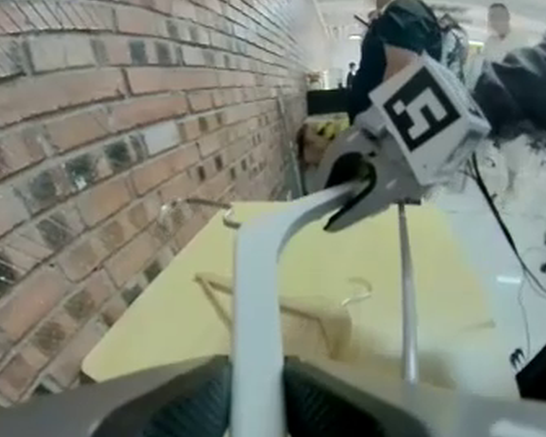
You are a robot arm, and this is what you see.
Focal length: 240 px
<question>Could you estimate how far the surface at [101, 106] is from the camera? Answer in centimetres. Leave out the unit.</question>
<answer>33.7</answer>
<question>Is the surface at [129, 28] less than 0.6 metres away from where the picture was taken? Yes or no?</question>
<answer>Yes.</answer>
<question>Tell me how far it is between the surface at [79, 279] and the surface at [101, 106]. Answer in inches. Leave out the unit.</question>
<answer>11.2</answer>
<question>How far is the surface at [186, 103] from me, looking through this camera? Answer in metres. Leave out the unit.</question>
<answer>0.561</answer>
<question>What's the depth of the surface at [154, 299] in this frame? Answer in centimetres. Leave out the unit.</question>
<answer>41.6</answer>
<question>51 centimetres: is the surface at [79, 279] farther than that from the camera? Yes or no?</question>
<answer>No.</answer>
